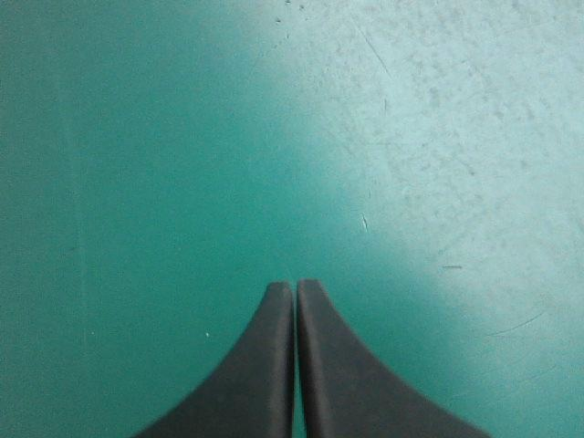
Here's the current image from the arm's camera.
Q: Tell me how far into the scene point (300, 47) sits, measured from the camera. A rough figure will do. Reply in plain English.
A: Roughly 28 cm.
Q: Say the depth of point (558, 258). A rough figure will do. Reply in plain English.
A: 23 cm from the camera.
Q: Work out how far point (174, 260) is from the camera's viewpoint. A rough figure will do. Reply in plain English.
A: It's roughly 28 cm from the lens.
